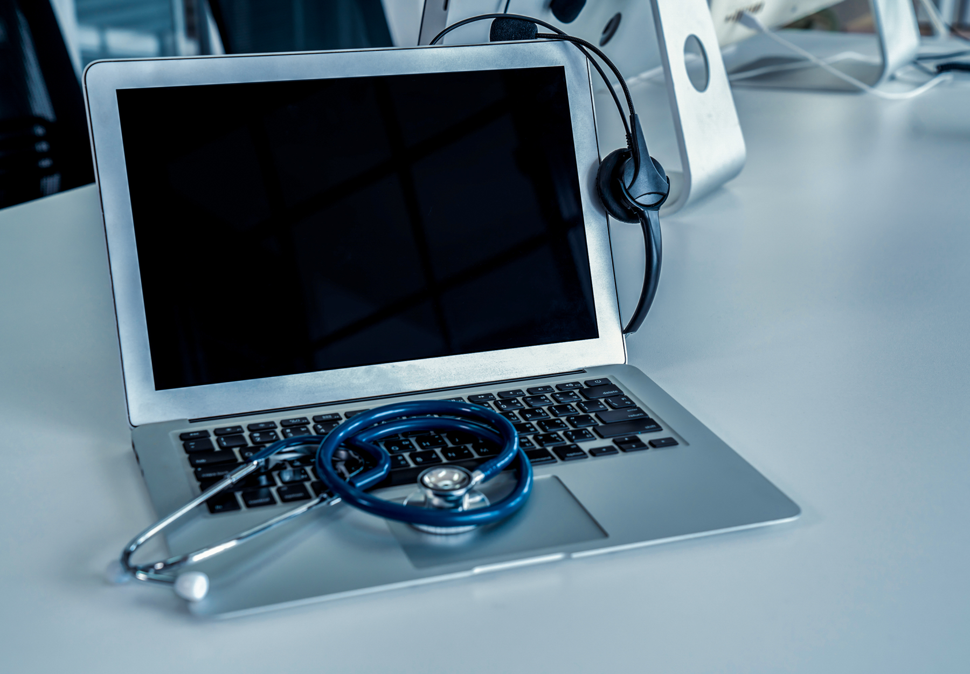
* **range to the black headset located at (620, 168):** 0.72 meters
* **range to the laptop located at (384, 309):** 0.68 meters
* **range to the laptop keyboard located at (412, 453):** 0.60 meters
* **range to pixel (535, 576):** 0.53 meters
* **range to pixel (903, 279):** 0.86 meters
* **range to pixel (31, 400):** 0.68 meters
